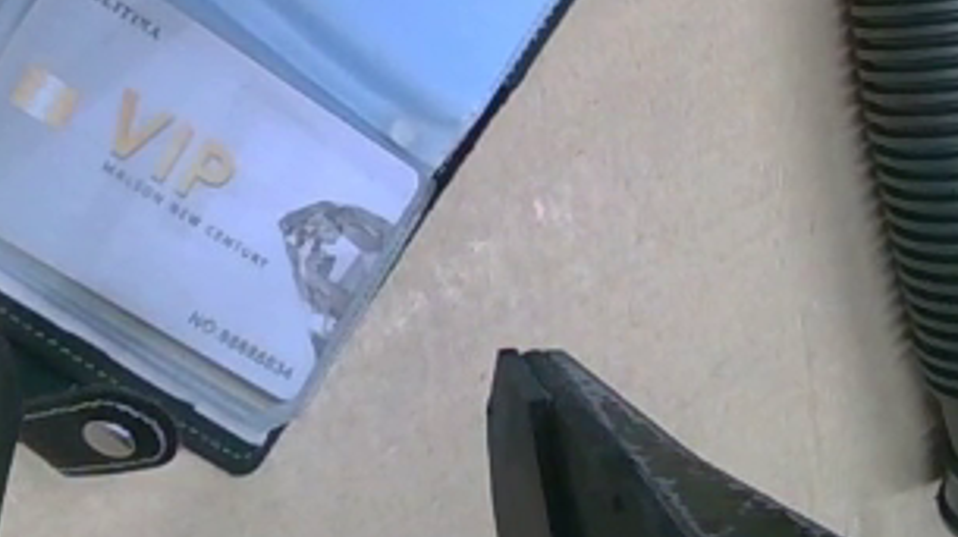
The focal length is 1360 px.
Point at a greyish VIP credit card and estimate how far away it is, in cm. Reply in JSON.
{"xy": [146, 161], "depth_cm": 26.1}
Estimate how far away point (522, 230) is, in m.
0.31
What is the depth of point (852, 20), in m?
0.33
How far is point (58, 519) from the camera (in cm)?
27.5
